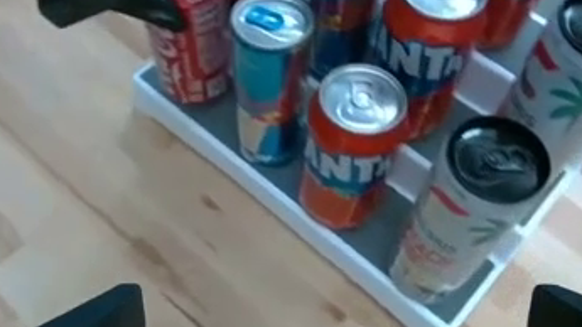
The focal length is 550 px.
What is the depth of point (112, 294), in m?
0.100
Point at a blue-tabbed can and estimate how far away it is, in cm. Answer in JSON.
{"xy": [270, 14], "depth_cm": 35.1}
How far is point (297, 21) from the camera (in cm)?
35.0
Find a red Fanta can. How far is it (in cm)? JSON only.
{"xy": [424, 36], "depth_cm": 32.9}
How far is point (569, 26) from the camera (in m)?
0.275
